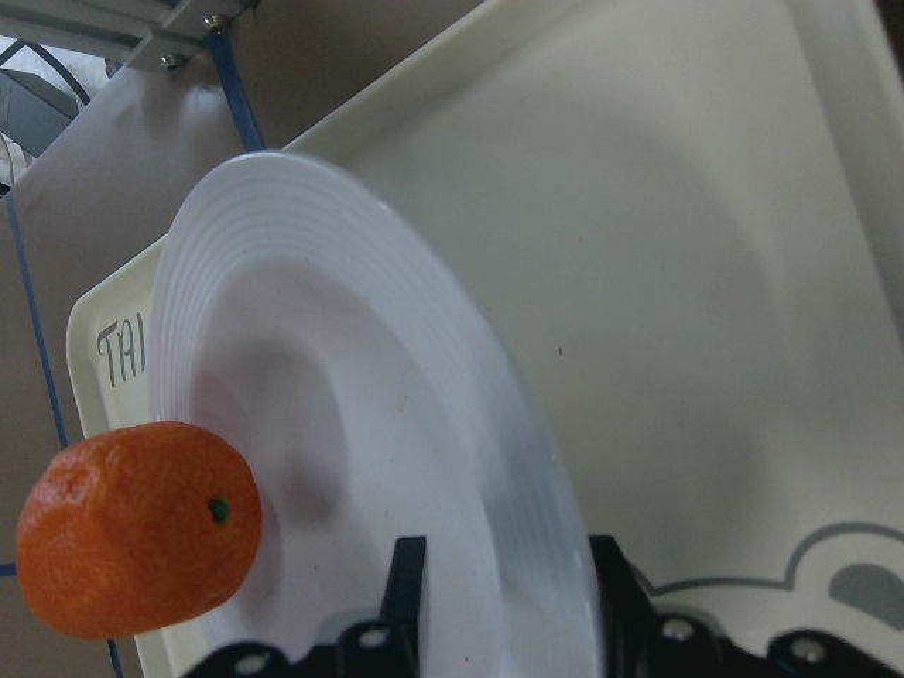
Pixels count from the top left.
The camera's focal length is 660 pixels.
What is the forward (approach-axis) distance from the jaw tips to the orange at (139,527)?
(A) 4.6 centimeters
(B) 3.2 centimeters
A
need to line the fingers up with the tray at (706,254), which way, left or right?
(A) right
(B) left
A
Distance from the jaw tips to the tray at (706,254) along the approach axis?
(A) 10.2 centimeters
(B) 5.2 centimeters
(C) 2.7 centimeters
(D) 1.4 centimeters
D
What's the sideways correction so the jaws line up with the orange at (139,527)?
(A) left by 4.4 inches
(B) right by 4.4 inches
A
